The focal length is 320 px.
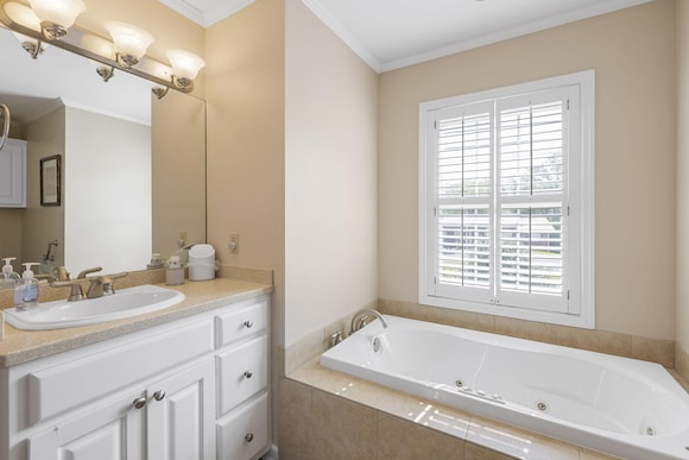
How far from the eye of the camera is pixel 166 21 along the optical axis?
5.99ft

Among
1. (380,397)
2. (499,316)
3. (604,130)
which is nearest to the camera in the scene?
(380,397)

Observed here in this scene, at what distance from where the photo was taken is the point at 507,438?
1.23 meters

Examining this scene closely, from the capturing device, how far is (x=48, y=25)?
1341 mm

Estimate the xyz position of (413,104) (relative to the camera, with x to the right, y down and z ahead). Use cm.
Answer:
(55, -99, 245)

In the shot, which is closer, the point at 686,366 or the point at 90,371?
the point at 90,371

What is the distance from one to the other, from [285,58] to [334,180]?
29.4 inches

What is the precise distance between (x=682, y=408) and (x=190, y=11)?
322 cm

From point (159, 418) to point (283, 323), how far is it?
2.12 feet

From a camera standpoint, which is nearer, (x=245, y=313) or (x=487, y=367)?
(x=245, y=313)

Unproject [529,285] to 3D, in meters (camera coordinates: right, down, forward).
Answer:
(1.22, 0.37, 2.06)

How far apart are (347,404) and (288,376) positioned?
38 cm

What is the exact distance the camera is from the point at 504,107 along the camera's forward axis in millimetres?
2097

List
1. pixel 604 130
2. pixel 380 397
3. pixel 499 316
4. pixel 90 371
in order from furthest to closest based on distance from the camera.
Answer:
pixel 499 316 > pixel 604 130 > pixel 380 397 > pixel 90 371

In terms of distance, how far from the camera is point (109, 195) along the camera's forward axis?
1647 millimetres

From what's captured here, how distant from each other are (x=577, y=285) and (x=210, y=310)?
210 centimetres

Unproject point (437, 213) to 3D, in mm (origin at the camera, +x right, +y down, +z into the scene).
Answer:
(712, -127, 2385)

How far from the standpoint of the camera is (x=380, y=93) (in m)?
2.61

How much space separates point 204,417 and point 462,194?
202 centimetres

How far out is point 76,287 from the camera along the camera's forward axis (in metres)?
1.43

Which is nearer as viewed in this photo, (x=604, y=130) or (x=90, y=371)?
(x=90, y=371)

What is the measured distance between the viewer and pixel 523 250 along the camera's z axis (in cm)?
207

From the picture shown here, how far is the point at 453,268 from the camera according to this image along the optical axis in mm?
2334
